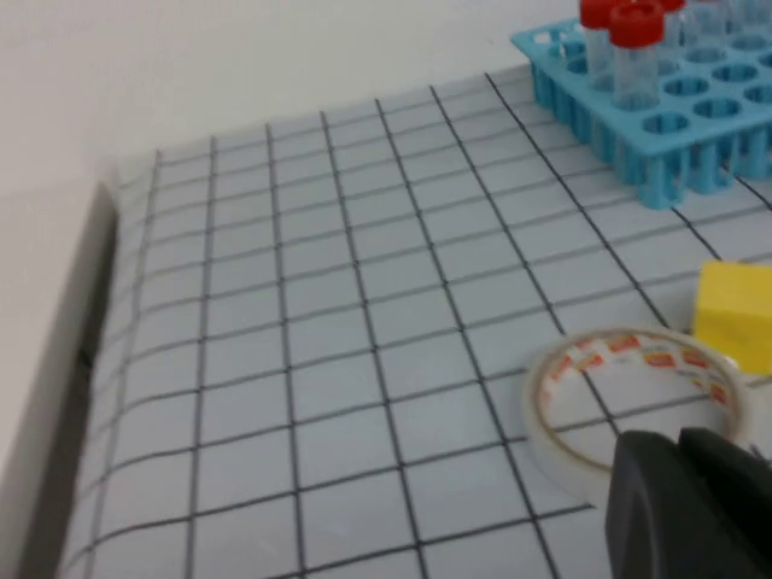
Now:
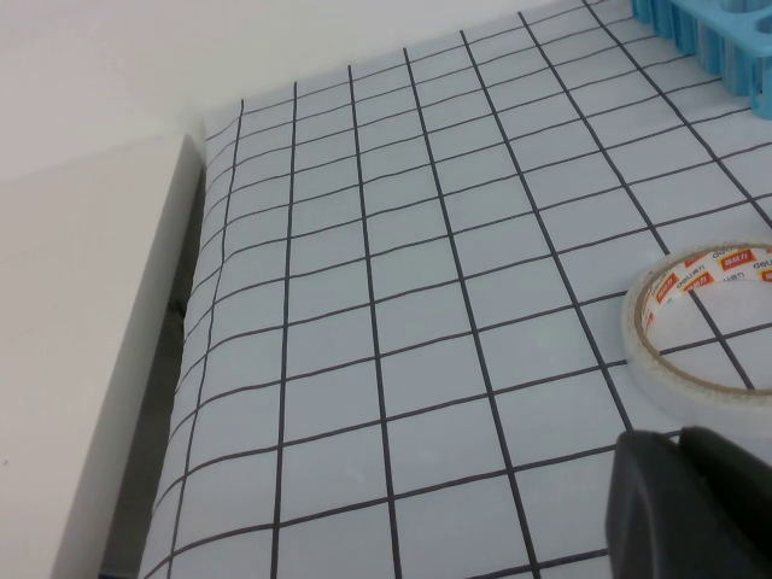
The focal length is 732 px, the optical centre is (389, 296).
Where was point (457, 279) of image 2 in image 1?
[370, 349]
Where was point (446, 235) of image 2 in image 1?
[360, 304]
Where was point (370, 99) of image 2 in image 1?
[288, 160]
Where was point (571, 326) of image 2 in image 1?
[476, 401]
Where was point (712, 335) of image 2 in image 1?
[602, 415]
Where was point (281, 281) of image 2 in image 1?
[195, 343]
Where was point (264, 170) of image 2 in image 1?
[179, 225]
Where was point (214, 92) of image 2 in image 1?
[128, 140]
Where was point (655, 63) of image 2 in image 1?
[554, 147]
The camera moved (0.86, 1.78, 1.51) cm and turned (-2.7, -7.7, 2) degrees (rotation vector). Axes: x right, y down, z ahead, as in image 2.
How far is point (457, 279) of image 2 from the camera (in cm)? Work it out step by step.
Same point in image 1: (370, 349)
Lens distortion: small
Corrected for the turn = (370, 349) rotated by (2.7, 7.7, -2) degrees = (470, 313)
Parallax in y = 313 − 279 = 34 px
Pixels from centre = 313 − 296 = 17 px
Depth = (focal length × move down − pixels from centre × move ahead) ÷ parallax = (732 × 1.78 − 17 × 1.51) ÷ 34 = (1302.96 − 25.67) ÷ 34 = 1277.29 ÷ 34 = 37.6 cm
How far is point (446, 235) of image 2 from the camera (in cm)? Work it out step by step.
Same point in image 1: (360, 304)
Lens distortion: small
Corrected for the turn = (360, 304) rotated by (2.7, 7.7, -2) degrees = (458, 269)
Parallax in y = 269 − 235 = 34 px
Pixels from centre = 269 − 296 = -27 px
Depth = (focal length × move down − pixels from centre × move ahead) ÷ parallax = (732 × 1.78 − (-27) × 1.51) ÷ 34 = (1302.96 − (-40.77)) ÷ 34 = 1343.73 ÷ 34 = 39.5 cm
